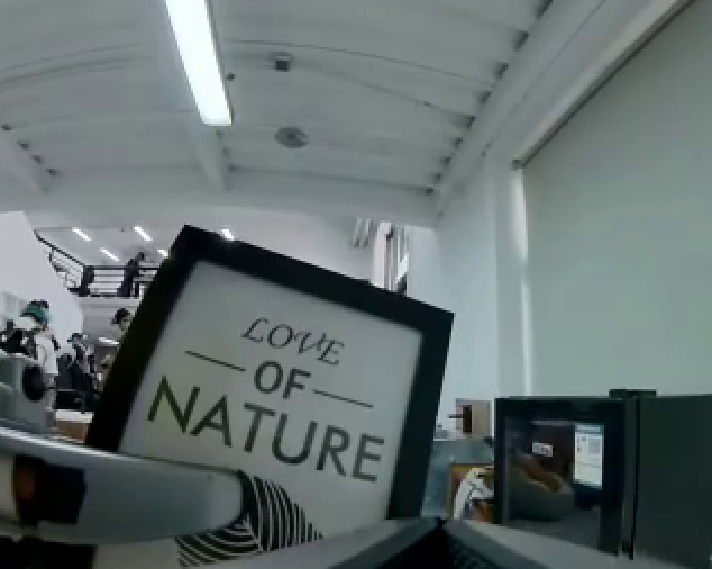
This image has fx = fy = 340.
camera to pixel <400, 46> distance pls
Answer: Roughly 178 cm.
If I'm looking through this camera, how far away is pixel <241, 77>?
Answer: Roughly 208 cm.
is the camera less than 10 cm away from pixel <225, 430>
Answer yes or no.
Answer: No.
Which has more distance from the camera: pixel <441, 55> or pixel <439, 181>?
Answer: Pixel <439, 181>.
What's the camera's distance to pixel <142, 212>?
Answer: Roughly 311 cm.
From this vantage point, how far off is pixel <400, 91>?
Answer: Roughly 210 cm.
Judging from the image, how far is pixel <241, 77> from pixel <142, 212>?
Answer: Roughly 172 cm.
